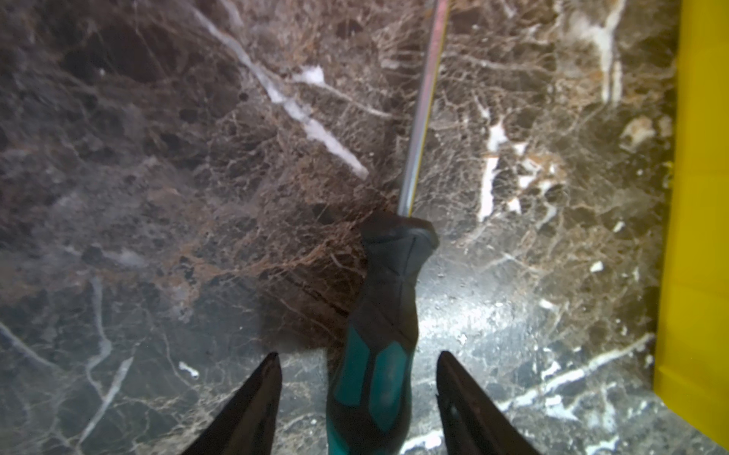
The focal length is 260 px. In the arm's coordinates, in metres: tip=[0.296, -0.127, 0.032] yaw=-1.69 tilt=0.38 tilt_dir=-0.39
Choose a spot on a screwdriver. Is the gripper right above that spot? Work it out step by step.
Screwdriver: pixel (379, 315)
Where the gripper would land: (361, 366)
Gap right in the picture ≈ 0.005 m
Gap up in the picture ≈ 0.023 m
Picture right, in the arm's axes = (cos(yaw), sin(yaw)) = (cos(-1.69), sin(-1.69)) = (-0.119, -0.993)
Picture up, in the arm's axes = (-sin(yaw), cos(yaw)) = (0.993, -0.119)
Move = gap right × picture right + gap up × picture up = 0.005 × (-0.119, -0.993) + 0.023 × (0.993, -0.119) = (0.022, -0.008) m
Goal = tip + move = (0.296, -0.127) + (0.022, -0.008) = (0.318, -0.135) m
Distance to move = √(0.022² + (-0.008)²) = 0.023 m
Lined up (within 0.02 m)? 0.023 ≥ 0.02, so no
